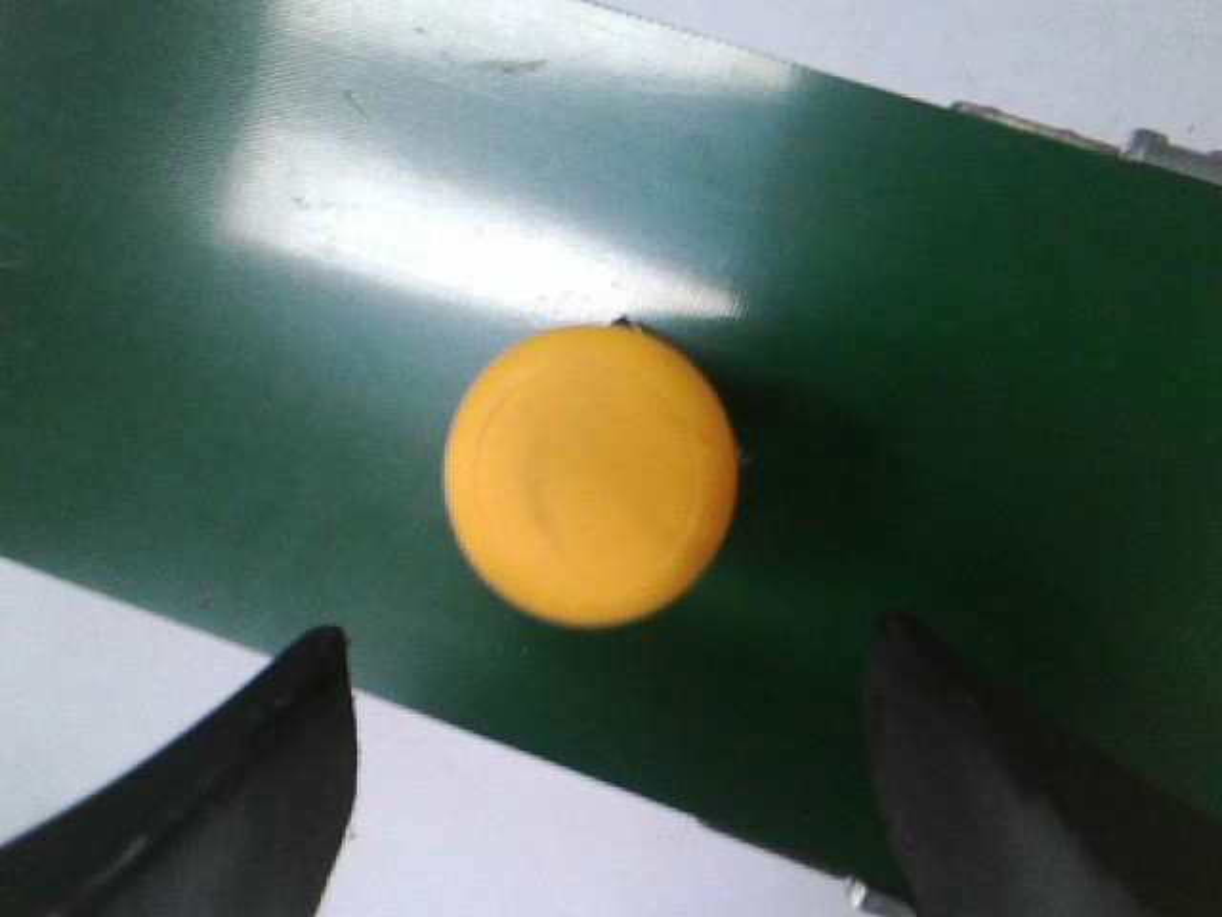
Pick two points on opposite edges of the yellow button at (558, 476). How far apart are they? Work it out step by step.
Real span ≈ 4.4 cm
Edges: (445, 476), (736, 476)
Span in pixels = 736 − 445 = 291 px
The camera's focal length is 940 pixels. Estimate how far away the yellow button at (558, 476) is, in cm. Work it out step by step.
Depth = focal length × real span / span in pixels = 940 × 4.4 / 291 = 14.2 cm
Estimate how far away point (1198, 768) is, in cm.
18.7
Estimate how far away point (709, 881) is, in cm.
26.9
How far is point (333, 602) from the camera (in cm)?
20.2
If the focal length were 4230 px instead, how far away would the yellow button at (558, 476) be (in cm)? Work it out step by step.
Depth = focal length × real span / span in pixels = 4230 × 4.4 / 291 = 64.0 cm
